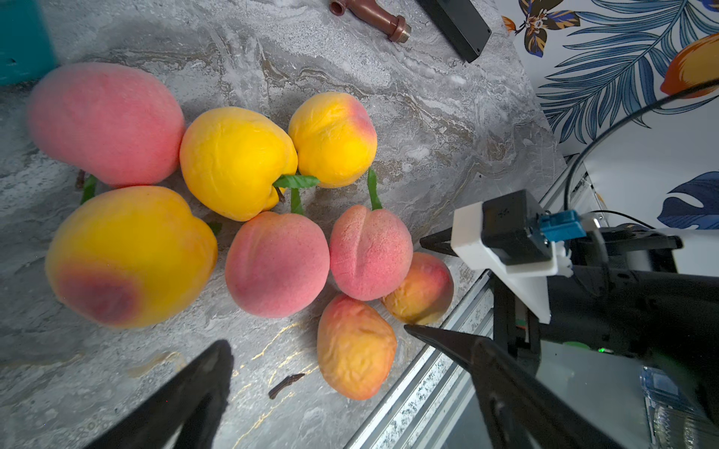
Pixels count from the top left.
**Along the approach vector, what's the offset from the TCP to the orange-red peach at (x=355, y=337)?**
Roughly 3 inches.

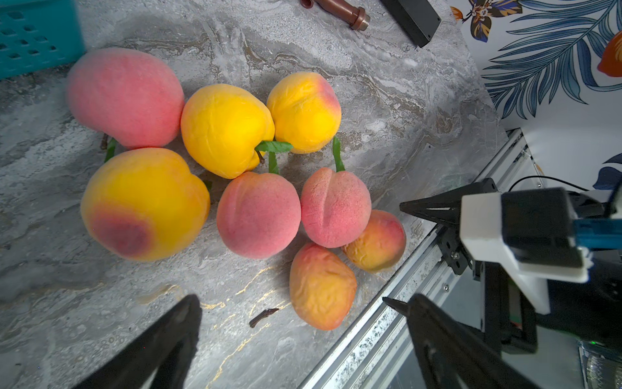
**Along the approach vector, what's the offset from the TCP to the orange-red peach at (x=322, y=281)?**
Roughly 3 inches.

